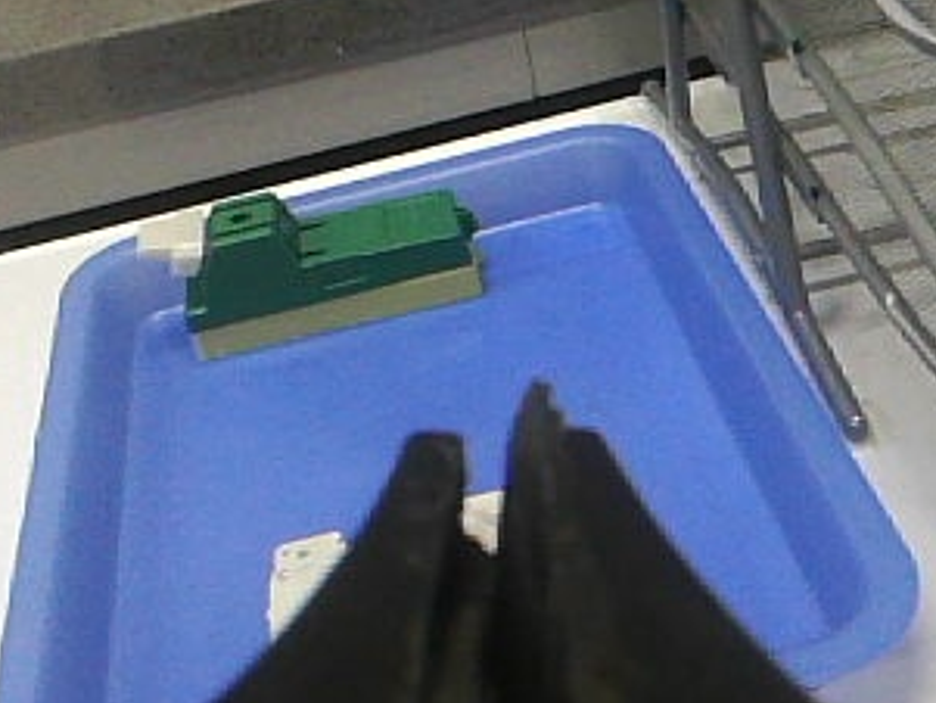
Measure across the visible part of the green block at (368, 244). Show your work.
Physical size ≈ 11.5 cm
Edges: (189, 287), (474, 220)
Apparent size = √((474 − 189)² + (287 − 220)²) = 293 px
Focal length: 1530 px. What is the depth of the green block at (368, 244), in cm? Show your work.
Distance = focal length × physical size / apparent size = 1530 × 11.5 / 293 = 60.1 cm
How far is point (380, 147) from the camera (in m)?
0.744
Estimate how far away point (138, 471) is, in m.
0.557
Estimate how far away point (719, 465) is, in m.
0.501
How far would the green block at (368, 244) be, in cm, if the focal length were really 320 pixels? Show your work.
Distance = focal length × physical size / apparent size = 320 × 11.5 / 293 = 12.6 cm
